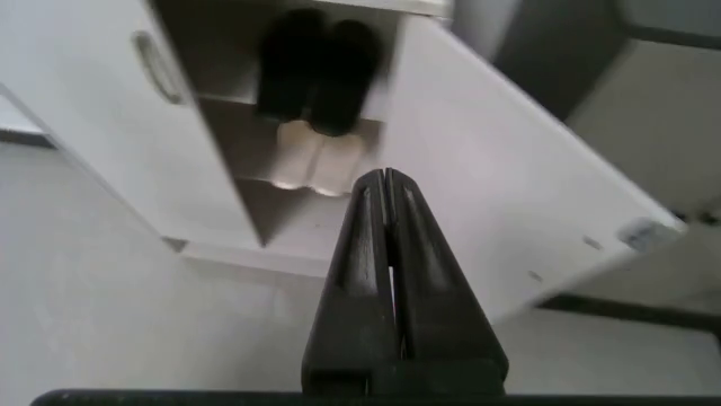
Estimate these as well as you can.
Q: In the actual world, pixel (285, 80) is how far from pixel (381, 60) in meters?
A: 0.155 m
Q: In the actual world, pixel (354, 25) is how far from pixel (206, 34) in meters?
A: 0.230 m
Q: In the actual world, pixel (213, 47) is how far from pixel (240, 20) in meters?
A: 0.059 m
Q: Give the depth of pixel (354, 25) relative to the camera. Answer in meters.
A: 0.554 m
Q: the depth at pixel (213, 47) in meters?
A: 0.565 m
